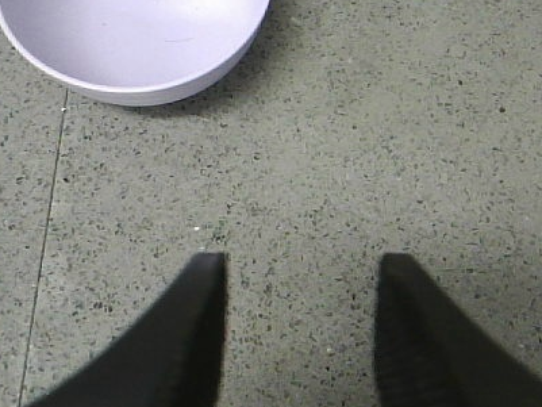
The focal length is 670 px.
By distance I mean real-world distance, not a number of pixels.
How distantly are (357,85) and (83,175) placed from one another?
152 millimetres

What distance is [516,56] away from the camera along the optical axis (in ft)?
1.214

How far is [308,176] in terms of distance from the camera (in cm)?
34.7

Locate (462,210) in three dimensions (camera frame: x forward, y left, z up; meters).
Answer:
(0.341, -0.098, -0.004)

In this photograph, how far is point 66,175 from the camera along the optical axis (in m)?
0.347

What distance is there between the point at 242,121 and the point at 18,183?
0.382 ft

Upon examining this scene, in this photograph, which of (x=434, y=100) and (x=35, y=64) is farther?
(x=434, y=100)

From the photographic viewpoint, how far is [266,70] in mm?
366

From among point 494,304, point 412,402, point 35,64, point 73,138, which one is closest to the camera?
point 412,402

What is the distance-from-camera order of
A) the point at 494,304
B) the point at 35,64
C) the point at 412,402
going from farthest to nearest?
the point at 494,304 > the point at 35,64 > the point at 412,402

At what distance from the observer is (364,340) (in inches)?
12.67

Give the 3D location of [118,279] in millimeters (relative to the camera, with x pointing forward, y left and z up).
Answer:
(330, 73, -36)

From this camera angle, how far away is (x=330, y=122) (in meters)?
0.357

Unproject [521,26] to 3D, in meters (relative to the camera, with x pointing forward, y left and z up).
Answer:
(0.377, -0.145, 0.103)

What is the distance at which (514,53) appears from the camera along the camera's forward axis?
1.216ft

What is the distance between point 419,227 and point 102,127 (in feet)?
0.565

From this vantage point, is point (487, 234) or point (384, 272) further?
point (487, 234)

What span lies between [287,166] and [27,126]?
0.447 feet

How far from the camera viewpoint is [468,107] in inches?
14.17

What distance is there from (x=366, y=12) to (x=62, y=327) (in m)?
0.232

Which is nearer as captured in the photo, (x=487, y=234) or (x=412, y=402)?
(x=412, y=402)

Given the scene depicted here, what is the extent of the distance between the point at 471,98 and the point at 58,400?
32.5 cm

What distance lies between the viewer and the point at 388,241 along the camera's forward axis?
13.25 inches
